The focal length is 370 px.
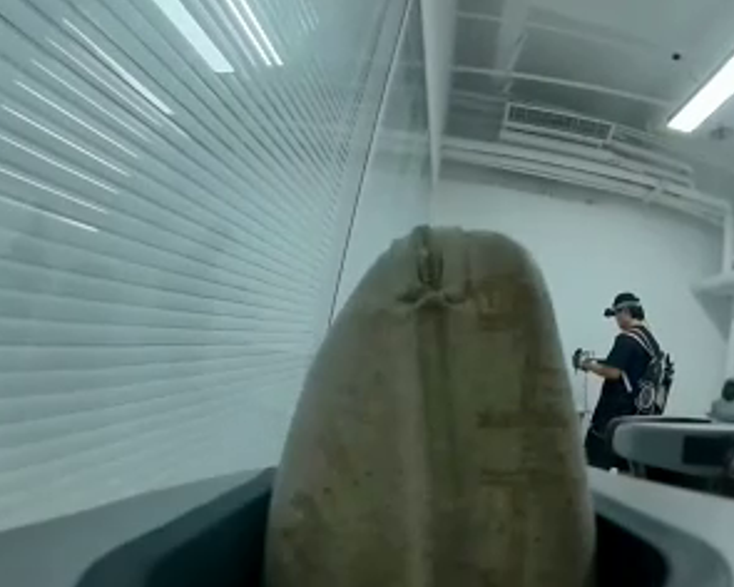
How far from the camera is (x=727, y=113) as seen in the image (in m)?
2.04

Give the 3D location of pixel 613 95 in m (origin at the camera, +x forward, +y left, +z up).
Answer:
(2.669, -2.157, 1.742)

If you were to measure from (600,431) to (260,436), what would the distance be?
2562 millimetres

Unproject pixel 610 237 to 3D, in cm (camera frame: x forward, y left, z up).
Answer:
(314.6, -231.8, 52.0)

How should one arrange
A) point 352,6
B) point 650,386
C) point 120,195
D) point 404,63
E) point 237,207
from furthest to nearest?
point 650,386 → point 404,63 → point 352,6 → point 237,207 → point 120,195

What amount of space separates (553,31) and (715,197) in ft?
7.13

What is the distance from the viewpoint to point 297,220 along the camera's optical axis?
0.77m

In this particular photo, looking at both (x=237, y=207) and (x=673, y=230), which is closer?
(x=237, y=207)

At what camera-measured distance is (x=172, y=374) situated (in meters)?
0.47

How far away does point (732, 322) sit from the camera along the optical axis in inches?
102.92

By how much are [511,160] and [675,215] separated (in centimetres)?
185.7

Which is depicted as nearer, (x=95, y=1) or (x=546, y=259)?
(x=95, y=1)

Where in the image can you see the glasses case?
(431,553)

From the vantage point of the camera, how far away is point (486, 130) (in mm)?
3145

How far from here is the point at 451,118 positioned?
321.4 centimetres

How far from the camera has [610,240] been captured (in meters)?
3.15

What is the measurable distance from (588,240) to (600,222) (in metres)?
0.23

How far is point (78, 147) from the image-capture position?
27.6 cm
